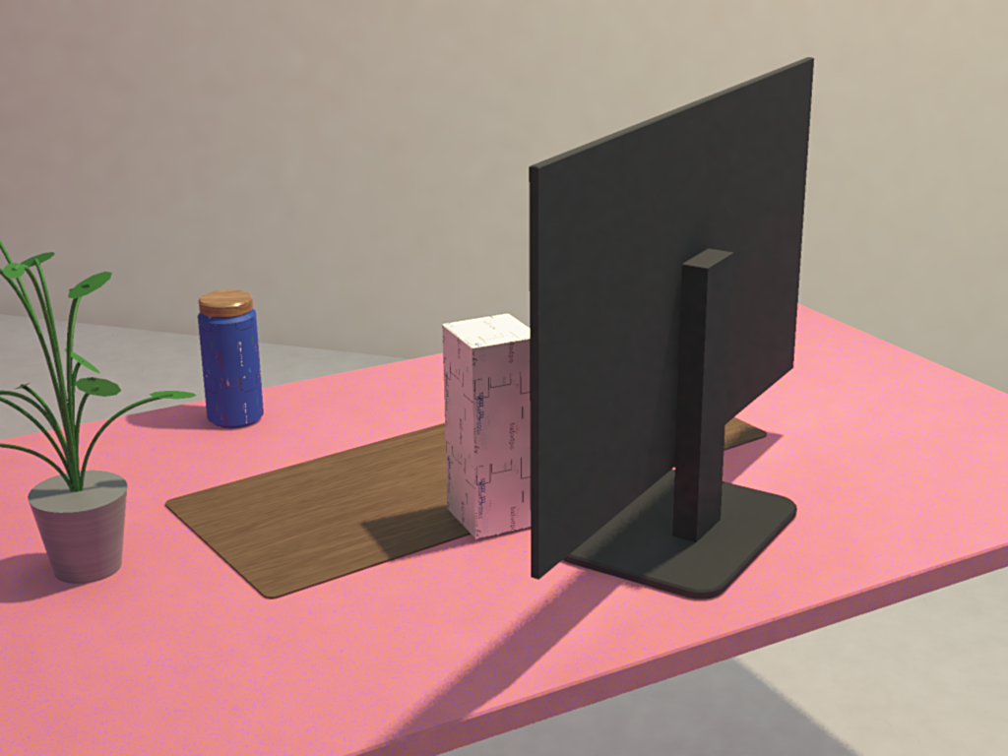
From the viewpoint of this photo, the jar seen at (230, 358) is 1.62 m away.
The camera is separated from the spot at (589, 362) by 1.17 m.
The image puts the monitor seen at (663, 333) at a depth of 1.28 m.
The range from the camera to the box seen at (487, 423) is 1.36 m.
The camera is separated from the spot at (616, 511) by 1.27 m.
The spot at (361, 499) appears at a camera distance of 1.48 m.
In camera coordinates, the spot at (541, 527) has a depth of 1.15 m.
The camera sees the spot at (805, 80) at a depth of 1.46 m.
